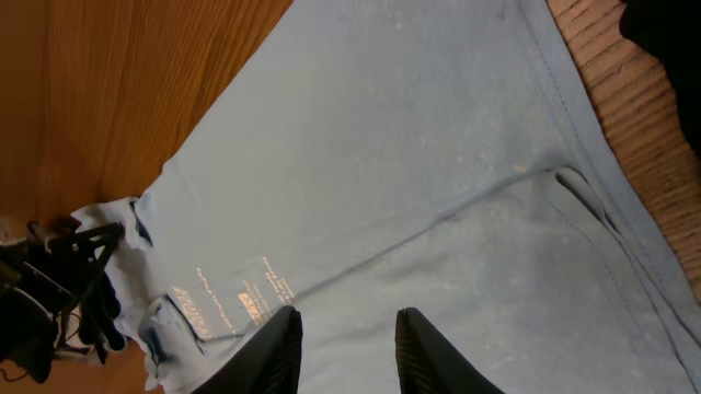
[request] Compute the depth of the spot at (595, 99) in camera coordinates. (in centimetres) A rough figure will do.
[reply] 15
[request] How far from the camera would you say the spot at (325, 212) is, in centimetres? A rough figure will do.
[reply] 26
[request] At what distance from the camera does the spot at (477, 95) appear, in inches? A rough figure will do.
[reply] 7
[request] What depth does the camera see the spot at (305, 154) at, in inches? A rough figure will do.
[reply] 10
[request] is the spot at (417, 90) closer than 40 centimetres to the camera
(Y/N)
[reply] Y.
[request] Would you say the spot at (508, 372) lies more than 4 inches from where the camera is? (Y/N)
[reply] Y.
